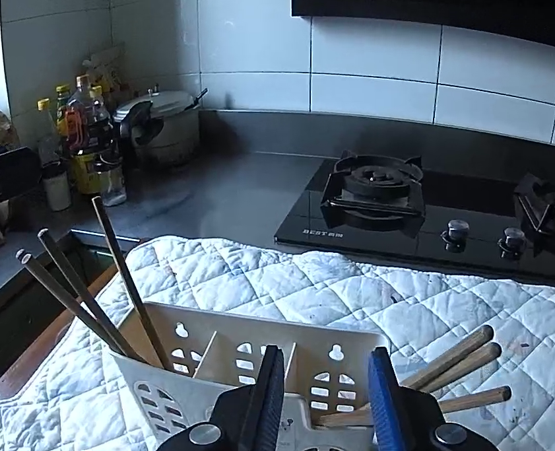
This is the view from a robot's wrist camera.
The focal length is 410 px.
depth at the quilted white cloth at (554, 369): 14.5 inches
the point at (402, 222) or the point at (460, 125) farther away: the point at (460, 125)
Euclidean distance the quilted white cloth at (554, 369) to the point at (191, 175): 34.1 inches
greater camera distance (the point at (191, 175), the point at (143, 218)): the point at (191, 175)
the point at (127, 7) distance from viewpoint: 42.2 inches
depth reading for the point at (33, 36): 33.2 inches
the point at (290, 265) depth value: 23.2 inches
